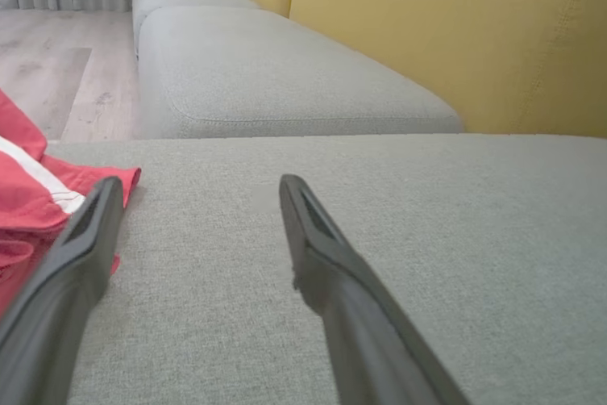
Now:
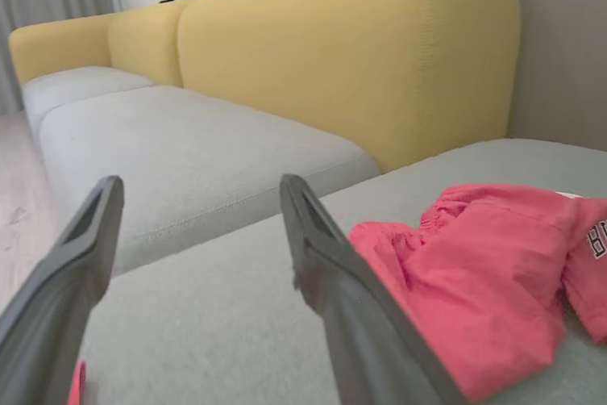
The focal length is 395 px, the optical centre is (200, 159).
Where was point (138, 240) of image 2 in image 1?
[206, 123]
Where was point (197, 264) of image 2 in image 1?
[253, 142]
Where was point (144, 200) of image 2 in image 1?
[220, 93]
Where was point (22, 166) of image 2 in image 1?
[117, 59]
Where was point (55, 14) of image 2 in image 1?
out of view
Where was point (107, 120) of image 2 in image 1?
[206, 25]
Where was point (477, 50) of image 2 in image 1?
out of view
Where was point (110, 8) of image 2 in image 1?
out of view
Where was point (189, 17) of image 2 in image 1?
out of view
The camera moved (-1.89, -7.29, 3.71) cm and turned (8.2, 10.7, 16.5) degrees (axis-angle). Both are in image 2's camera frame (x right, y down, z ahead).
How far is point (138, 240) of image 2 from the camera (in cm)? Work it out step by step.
Match in image 1: (206, 123)
Lens distortion: small
With the camera's turn undone = (206, 123) rotated by (-8.2, -10.7, -16.5) degrees = (130, 189)
Parallax in y = 189 - 240 = -51 px
Pixels from centre = 189 - 159 = 30 px
Depth = (focal length × move down - pixels from centre × move ahead) / parallax = (395 × (-7.29) - 30 × 3.71) / (-51) = (-2879.55 - 111.3) / (-51) = -2990.85 / (-51) = 58.6 cm
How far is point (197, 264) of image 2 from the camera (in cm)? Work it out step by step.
Match in image 1: (253, 142)
Lens distortion: small
With the camera's turn undone = (253, 142) rotated by (-8.2, -10.7, -16.5) degrees = (181, 194)
Parallax in y = 194 - 264 = -70 px
Pixels from centre = 194 - 159 = 35 px
Depth = (focal length × move down - pixels from centre × move ahead) / parallax = (395 × (-7.29) - 35 × 3.71) / (-70) = (-2879.55 - 129.85) / (-70) = -3009.4 / (-70) = 43.0 cm
